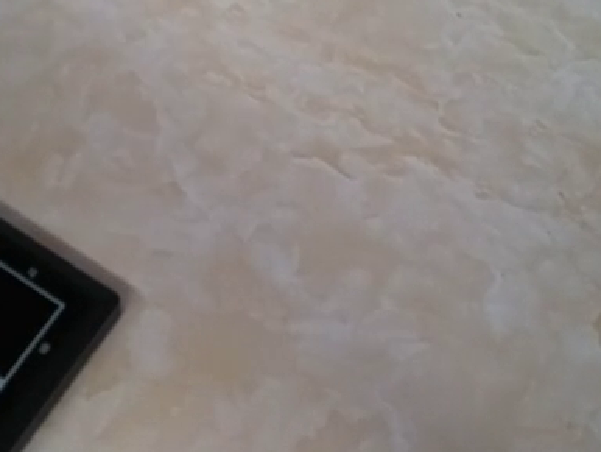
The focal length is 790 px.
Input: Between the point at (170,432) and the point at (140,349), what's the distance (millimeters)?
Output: I get 32 mm.
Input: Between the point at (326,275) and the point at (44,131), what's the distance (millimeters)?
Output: I get 126 mm.
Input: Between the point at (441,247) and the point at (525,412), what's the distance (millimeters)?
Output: I get 73 mm.
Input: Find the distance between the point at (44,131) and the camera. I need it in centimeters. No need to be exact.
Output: 31 cm from the camera.
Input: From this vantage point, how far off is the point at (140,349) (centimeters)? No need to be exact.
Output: Its depth is about 28 cm.
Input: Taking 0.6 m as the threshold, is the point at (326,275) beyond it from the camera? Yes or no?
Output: No
